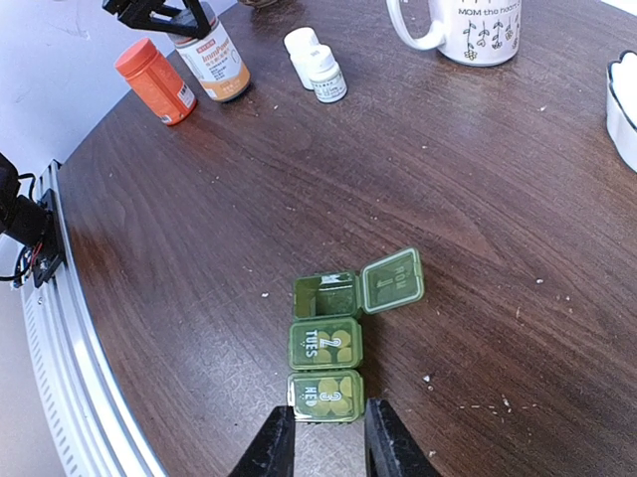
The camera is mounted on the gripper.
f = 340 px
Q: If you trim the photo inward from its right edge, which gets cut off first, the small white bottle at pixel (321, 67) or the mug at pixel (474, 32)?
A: The mug
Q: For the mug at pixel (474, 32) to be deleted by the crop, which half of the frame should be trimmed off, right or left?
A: Right
